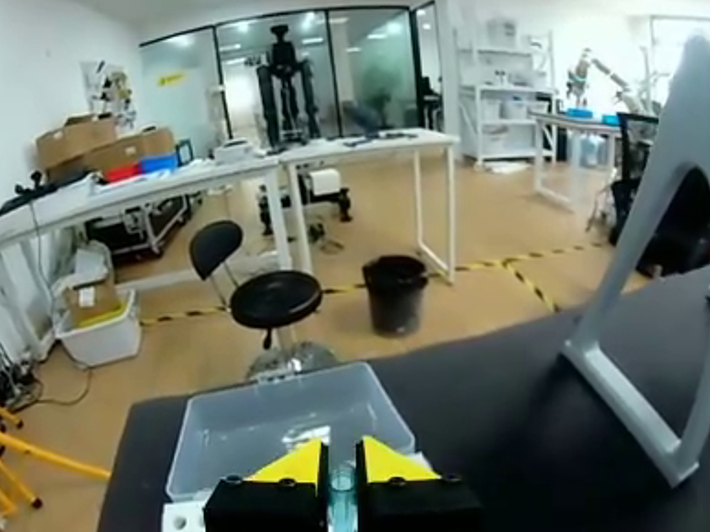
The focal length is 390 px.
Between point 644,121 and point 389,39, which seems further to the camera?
point 389,39

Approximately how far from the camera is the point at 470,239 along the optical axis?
2.46 m

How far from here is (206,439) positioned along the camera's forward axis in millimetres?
240

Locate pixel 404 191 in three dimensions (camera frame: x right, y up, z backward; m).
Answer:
(0.462, 0.694, -3.577)

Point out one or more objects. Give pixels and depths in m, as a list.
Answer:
- tip box [287,430]: 0.249 m

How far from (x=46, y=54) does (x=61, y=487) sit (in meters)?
3.21

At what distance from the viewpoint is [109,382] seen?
1.44 metres

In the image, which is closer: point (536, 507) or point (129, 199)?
point (536, 507)

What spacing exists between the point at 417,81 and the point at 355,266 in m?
4.29

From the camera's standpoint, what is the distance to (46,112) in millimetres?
2196

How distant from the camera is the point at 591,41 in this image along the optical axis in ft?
13.21

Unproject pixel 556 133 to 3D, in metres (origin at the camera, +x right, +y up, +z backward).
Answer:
(2.593, 1.751, -4.345)

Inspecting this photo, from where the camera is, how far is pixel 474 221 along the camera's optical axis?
2.74 metres

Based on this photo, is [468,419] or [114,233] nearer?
[468,419]

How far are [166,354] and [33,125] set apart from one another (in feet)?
7.12

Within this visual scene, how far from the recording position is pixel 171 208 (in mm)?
3089

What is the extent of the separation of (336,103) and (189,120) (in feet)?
7.01

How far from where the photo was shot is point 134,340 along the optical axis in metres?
1.61
